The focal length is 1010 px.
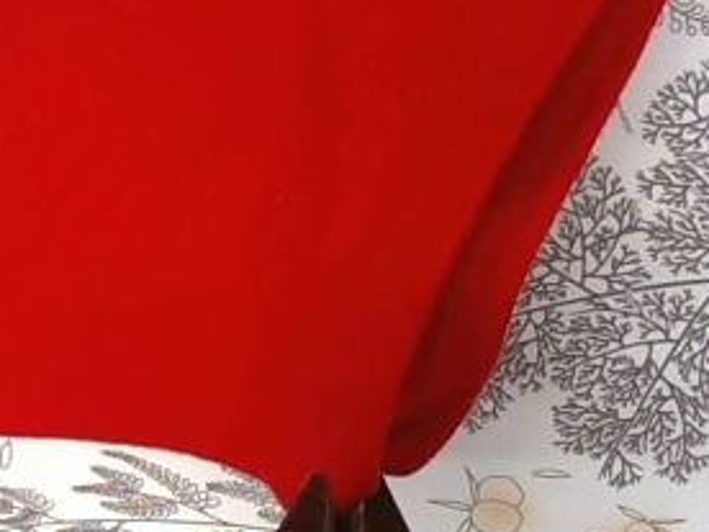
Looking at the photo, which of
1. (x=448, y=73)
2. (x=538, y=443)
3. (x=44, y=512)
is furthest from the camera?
(x=44, y=512)

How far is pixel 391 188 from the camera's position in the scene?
0.628 feet

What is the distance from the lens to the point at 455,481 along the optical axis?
0.213 m

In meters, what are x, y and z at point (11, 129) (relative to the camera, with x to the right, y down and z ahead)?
(-0.069, -0.027, 0.205)

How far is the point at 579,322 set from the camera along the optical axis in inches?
7.81

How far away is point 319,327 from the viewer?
201 mm

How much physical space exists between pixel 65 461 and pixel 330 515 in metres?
0.130

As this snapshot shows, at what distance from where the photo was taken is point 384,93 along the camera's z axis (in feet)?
0.617

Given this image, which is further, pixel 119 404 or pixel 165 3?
pixel 119 404

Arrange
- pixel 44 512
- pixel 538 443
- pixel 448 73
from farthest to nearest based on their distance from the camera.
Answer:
pixel 44 512 > pixel 538 443 > pixel 448 73

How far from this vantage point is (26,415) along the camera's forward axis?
8.90 inches

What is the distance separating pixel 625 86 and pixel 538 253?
34mm

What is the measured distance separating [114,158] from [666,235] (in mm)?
108

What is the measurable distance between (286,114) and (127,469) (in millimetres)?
92

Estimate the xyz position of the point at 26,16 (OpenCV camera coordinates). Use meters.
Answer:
(-0.063, -0.047, 0.198)

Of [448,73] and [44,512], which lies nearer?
[448,73]

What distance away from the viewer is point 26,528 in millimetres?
240

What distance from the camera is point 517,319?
0.659 ft

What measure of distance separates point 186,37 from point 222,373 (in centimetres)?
6.7

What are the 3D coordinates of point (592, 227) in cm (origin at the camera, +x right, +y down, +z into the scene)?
(4.5, -0.7, 19.3)

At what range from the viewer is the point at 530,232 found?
0.630 ft

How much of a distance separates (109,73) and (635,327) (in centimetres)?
11.3
